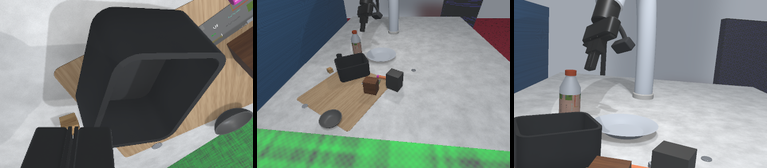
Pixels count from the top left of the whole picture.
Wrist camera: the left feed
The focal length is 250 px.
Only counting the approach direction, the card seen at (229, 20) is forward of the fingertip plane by 9 inches.
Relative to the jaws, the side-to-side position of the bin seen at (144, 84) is 3 inches right.
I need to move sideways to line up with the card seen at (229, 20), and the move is 7 inches right.
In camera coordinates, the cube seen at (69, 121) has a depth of 14 inches.
